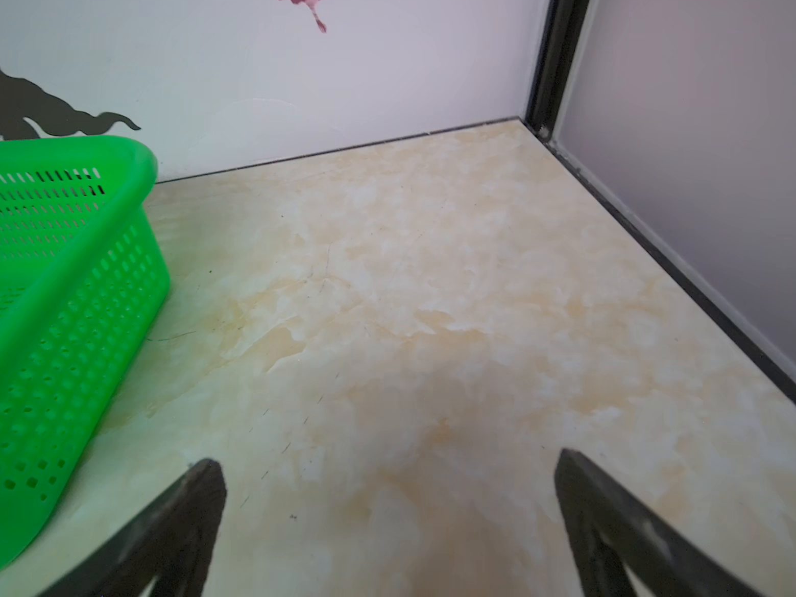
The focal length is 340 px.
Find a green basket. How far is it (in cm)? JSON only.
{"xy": [38, 287], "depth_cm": 15.8}
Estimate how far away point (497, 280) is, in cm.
26.2
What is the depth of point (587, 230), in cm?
28.9
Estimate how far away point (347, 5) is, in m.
0.36
